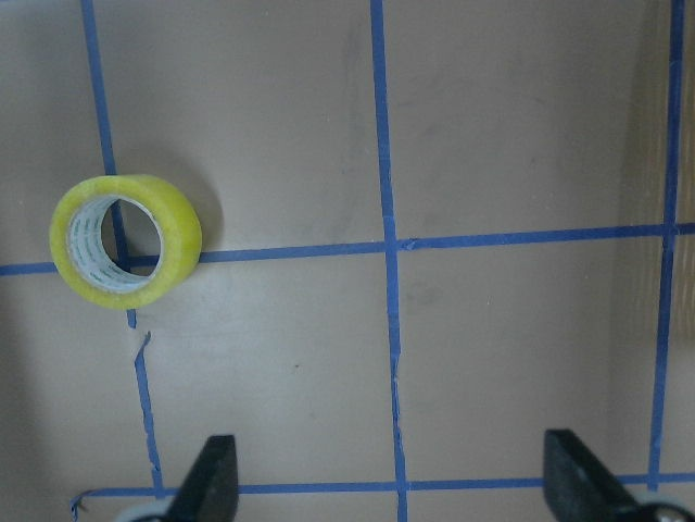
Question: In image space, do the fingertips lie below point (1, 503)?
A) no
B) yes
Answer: A

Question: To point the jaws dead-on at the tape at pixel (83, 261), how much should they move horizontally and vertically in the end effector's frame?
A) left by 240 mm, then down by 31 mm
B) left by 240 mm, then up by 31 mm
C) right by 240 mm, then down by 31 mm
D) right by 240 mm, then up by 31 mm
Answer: B

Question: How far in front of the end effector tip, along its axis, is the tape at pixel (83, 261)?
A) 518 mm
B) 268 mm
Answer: B

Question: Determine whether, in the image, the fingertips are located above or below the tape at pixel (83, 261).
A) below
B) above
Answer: A

